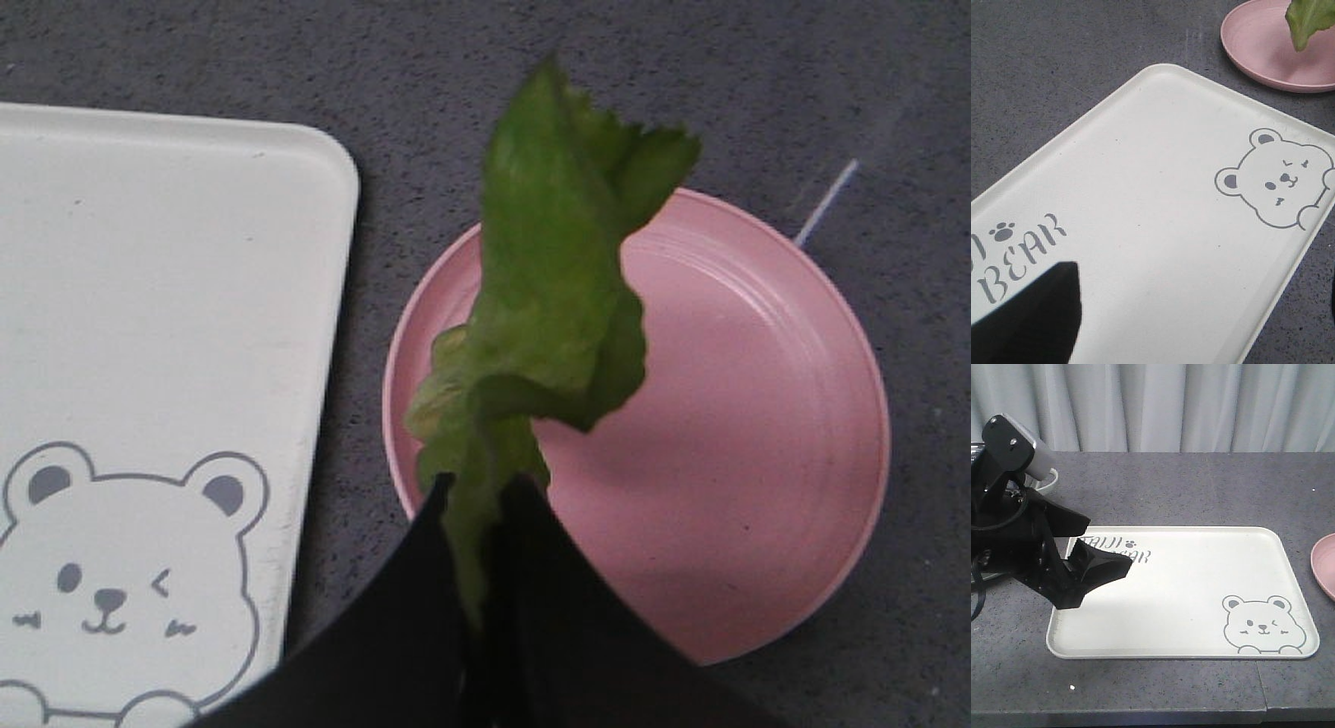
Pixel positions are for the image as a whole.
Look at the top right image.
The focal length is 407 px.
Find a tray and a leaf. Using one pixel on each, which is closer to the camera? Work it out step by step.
Tray: at (1157, 207), depth ≈ 37.8 cm
Leaf: at (1313, 17), depth ≈ 42.2 cm
Depths: 37.8 < 42.2
Answer: tray
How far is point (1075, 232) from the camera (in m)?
0.360
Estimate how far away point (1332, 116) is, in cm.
46.4
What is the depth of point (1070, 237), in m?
0.357
